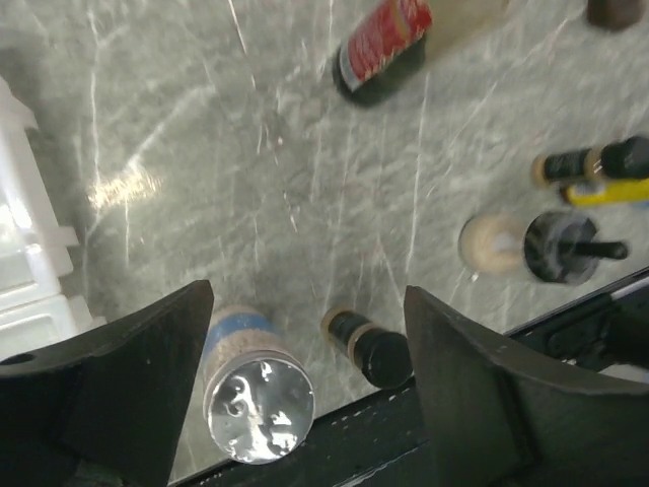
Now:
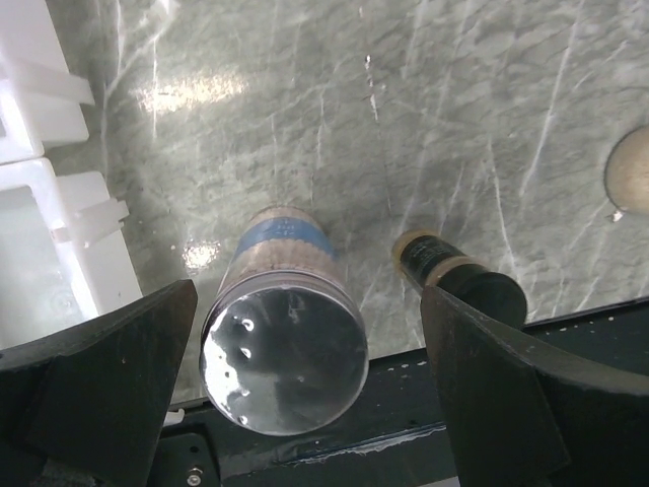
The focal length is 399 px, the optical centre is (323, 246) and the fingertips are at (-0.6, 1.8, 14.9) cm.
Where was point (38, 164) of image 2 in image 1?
[57, 300]
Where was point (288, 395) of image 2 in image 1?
[267, 432]
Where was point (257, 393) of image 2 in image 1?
[246, 434]
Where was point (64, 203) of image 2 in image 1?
[77, 325]
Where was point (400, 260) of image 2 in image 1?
[328, 332]
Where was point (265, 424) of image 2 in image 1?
[253, 455]
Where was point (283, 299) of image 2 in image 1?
[257, 367]
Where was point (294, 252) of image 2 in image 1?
[254, 337]
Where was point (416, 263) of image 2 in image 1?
[339, 333]
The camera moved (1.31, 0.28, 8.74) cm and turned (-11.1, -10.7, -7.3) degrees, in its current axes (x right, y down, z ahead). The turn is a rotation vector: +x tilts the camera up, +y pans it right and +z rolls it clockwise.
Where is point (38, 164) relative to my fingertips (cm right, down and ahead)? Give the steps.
In image 1: (57, 300)
Lens distortion: small
With the camera's turn undone = (57, 300) rotated by (11.1, 10.7, 7.3) degrees = (154, 194)
Parallax in x = 154 − 38 = 116 px
Pixels from centre = 154 − 323 = -169 px
Depth = (focal length × move right − pixels from centre × move ahead) / parallax = (399 × 1.31 − (-169) × 8.74) / 116 = (522.69 − (-1477.06)) / 116 = 1999.75 / 116 = 17.2 cm
Right of the camera ≈ -12.5 cm
Down from the camera ≈ -3.6 cm
Offset = (right, down, depth) − fingertips = (-12.5, -3.6, 17.2) − (-0.6, 1.8, 14.9) = (-11.9, -5.4, 2.3) cm
Between the fingers? no
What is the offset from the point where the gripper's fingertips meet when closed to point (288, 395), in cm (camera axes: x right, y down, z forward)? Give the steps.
In image 1: (267, 432)
Lens distortion: small
With the camera's turn undone = (267, 432) rotated by (11.1, 10.7, 7.3) degrees = (326, 340)
Parallax in y = 340 − 395 = -55 px
Pixels from centre = 340 − 246 = 94 px
Depth = (focal length × move down − pixels from centre × move ahead) / parallax = (399 × 0.28 − 94 × 8.74) / (-55) = (111.72 − 821.56) / (-55) = -709.84 / (-55) = 12.9 cm
Right of the camera = (x − centre x) × depth / focal length = (288 − 323) × 12.9 / 399 = -1.1 cm
Down from the camera = (y − centre y) × depth / focal length = (395 − 246) × 12.9 / 399 = 4.8 cm
Offset = (right, down, depth) − fingertips = (-1.1, 4.8, 12.9) − (-0.6, 1.8, 14.9) = (-0.5, 3.0, -2.0) cm
Between the fingers? maybe
